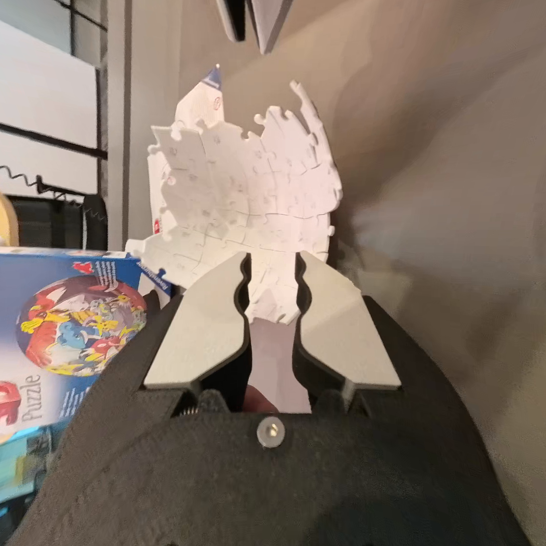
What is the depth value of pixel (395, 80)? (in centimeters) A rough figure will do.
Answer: 12 cm.
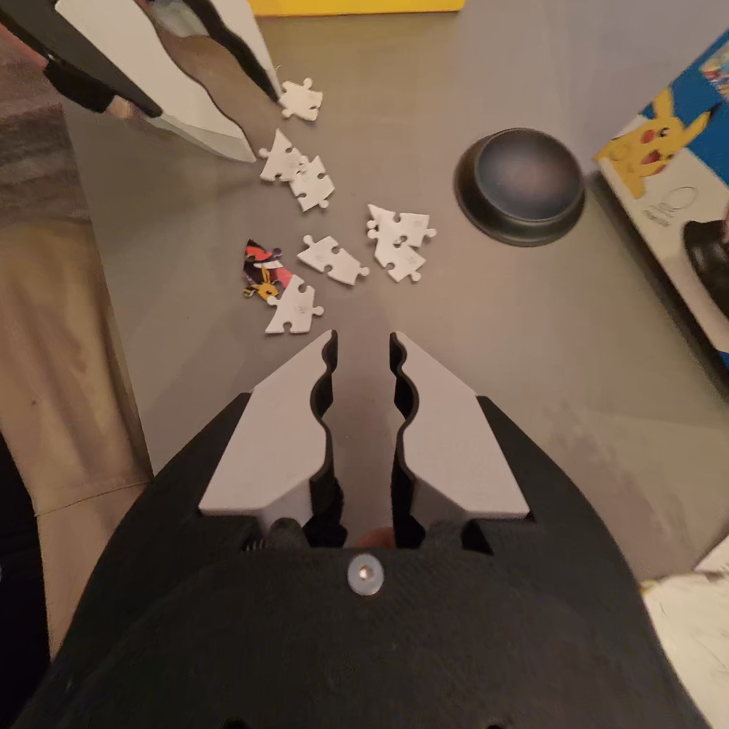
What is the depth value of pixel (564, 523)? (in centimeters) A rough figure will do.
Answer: 6 cm.
